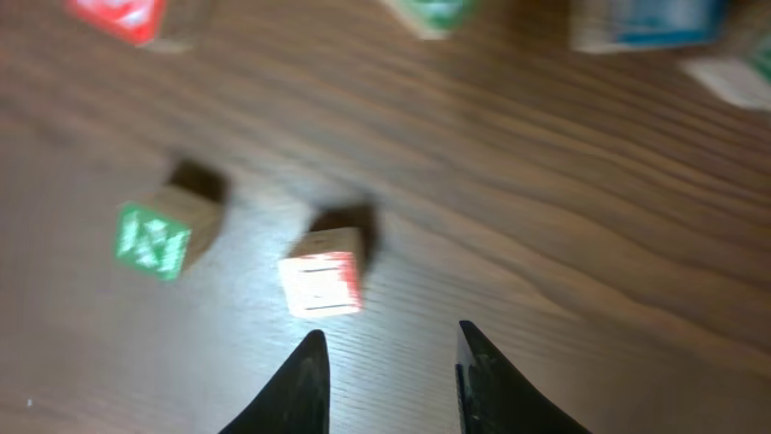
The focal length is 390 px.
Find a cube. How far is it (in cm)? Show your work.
Position in the image: (170, 222)
Endpoints: (121, 213), (206, 248)
Size in pixels = √((206 - 121)² + (248 - 213)²) = 92 px
Physical size ≈ 4.1 cm
Distance from the camera = focal length × physical size / size in pixels = 390 × 4.1 / 92 = 17.4 cm
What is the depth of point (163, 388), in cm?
23.5
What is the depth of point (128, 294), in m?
0.215
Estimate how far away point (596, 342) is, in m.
0.204
